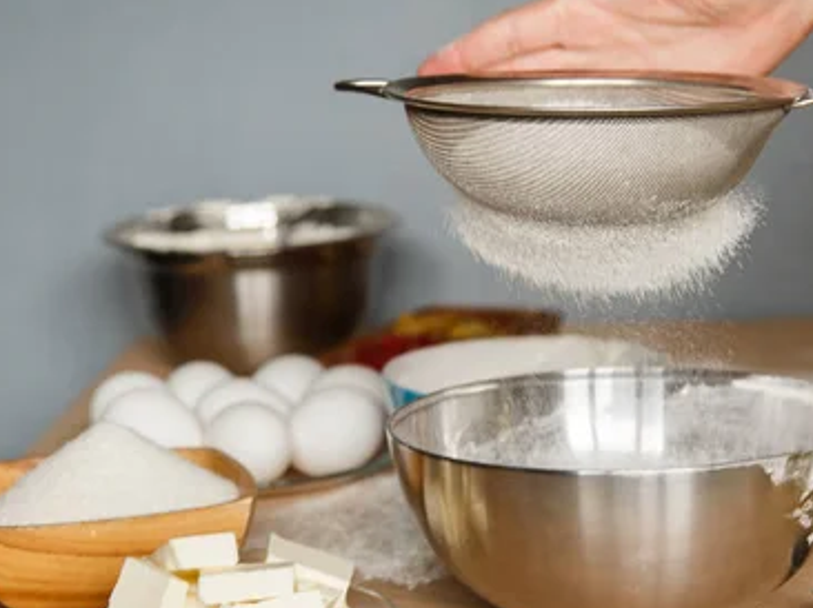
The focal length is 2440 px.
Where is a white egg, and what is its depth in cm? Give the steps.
Position in the image: (156, 418)
Endpoints: (112, 402), (201, 433)
Size in pixels = √((201 - 112)² + (433 - 402)²) = 94 px
Physical size ≈ 5.1 cm
Distance = focal length × physical size / size in pixels = 2440 × 5.1 / 94 = 132.4 cm
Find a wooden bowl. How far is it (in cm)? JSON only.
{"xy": [74, 544], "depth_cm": 111.0}
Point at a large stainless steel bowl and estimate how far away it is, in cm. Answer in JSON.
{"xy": [629, 493], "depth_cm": 104.1}
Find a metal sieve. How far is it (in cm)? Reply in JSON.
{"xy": [594, 138], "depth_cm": 117.2}
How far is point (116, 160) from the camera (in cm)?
176.1
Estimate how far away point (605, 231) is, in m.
1.23
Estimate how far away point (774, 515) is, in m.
1.06
